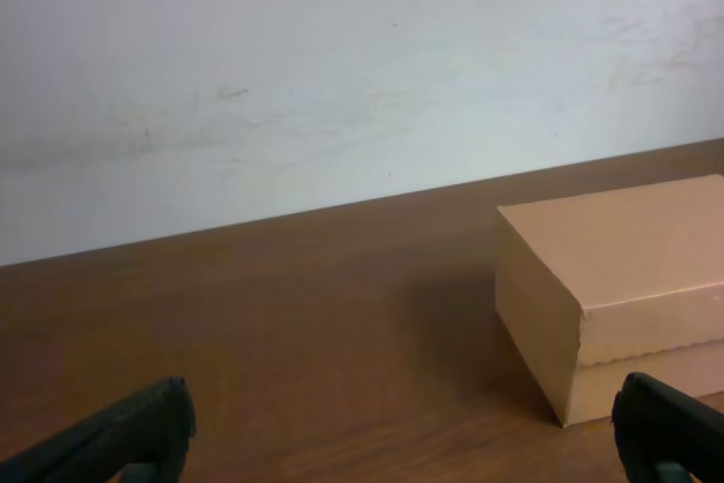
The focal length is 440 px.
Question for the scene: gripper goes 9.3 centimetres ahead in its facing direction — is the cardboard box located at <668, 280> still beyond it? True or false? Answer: True
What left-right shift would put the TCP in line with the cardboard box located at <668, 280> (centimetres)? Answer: right: 14.8
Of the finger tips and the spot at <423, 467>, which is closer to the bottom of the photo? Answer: The spot at <423, 467>
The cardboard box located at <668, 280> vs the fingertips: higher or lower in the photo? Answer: Higher
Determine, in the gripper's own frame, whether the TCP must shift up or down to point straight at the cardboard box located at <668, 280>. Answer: down
